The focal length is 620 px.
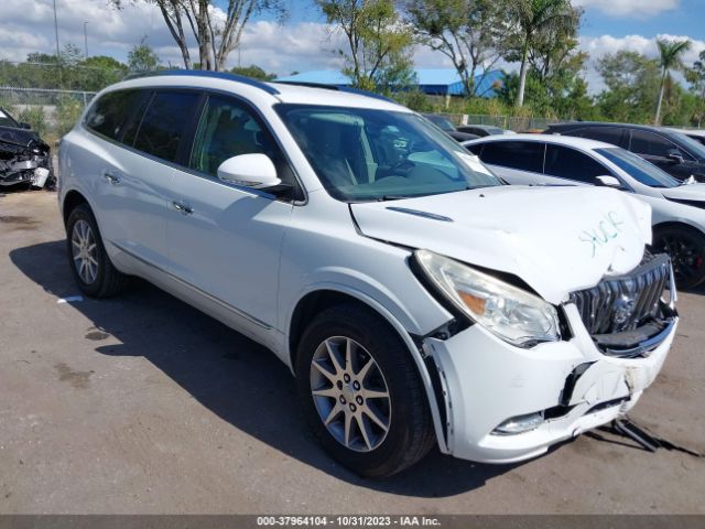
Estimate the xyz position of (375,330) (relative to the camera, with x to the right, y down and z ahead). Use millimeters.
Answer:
(100, 290, 2746)

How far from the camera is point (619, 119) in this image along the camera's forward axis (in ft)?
145

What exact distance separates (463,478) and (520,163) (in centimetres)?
566

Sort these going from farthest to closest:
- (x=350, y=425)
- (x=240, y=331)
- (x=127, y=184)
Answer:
(x=127, y=184), (x=240, y=331), (x=350, y=425)

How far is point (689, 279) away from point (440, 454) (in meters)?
4.88

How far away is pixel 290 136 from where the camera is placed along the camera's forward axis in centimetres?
342

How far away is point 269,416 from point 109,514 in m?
1.09

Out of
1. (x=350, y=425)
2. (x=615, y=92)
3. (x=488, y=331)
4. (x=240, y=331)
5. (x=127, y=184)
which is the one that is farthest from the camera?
(x=615, y=92)

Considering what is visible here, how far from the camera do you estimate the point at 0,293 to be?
5551 millimetres

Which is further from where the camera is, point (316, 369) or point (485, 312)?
point (316, 369)

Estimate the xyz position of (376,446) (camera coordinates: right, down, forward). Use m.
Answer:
(0.11, 0.85, 2.89)

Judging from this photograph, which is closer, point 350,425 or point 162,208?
point 350,425

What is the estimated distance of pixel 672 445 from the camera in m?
3.47

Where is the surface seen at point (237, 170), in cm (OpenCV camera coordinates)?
(-59, -48, 319)

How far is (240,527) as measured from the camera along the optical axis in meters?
2.66

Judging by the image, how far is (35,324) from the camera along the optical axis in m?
4.81

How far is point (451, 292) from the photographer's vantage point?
255 centimetres

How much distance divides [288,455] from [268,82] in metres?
2.34

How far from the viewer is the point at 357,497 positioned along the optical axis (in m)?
2.88

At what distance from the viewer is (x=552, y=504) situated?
289 centimetres

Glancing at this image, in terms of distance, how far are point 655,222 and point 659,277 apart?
4.18 meters

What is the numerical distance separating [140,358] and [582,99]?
42.1 metres
